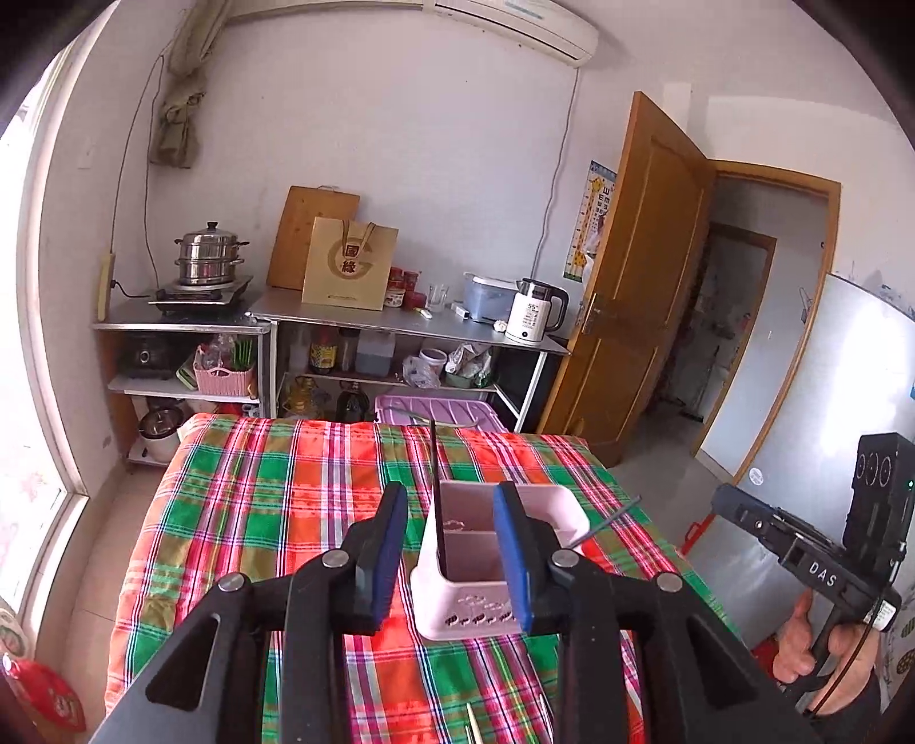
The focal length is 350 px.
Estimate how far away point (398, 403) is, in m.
1.501
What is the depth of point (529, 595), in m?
0.070
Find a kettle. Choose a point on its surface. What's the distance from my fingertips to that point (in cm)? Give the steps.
Where the fingertips would meet: at (452, 492), depth ≈ 13.1 cm
Kettle: at (532, 305), depth ≈ 125.0 cm
Forward = object depth − fingertip depth = 125.0 − 13.1 = 111.9 cm
Right of the fingertips ≈ 29.2 cm
Down from the fingertips ≈ -38.6 cm
Straight-line distance = √(forward² + right² + down²) = √(111.9² + 29.2² + (-38.6)²) = 121.9 cm
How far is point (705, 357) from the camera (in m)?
3.204
